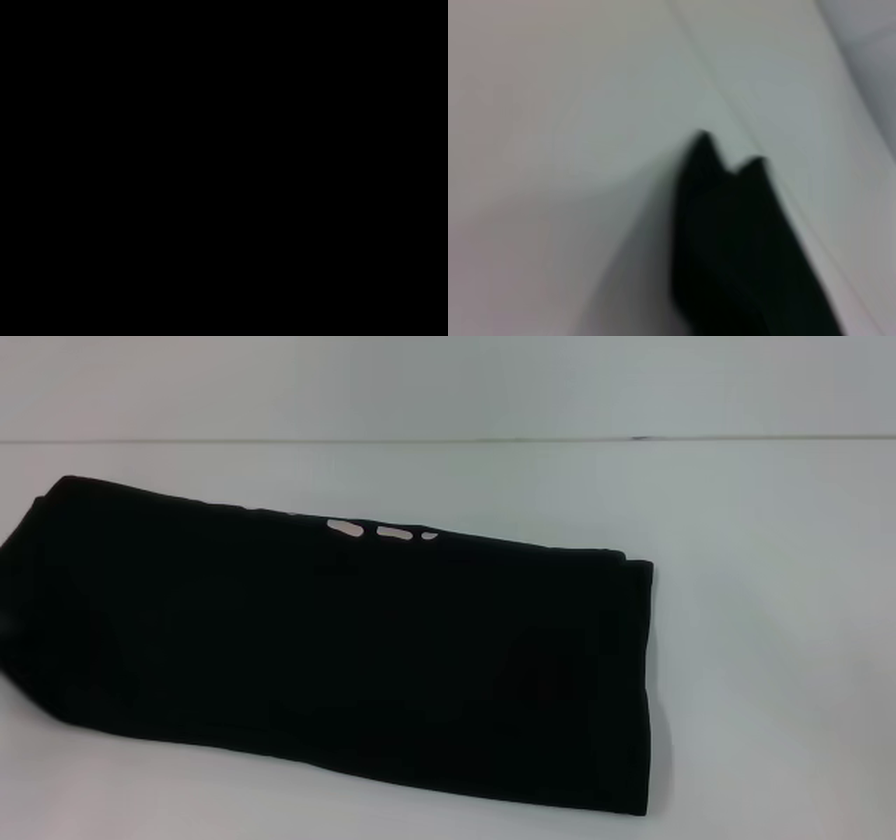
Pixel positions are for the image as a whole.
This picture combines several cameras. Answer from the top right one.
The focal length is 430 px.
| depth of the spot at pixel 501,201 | 16.9 cm |
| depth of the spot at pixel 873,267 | 53.4 cm |
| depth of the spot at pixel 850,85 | 83.0 cm |
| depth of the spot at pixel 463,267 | 15.0 cm |
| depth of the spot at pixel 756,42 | 48.8 cm |
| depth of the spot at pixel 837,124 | 64.2 cm |
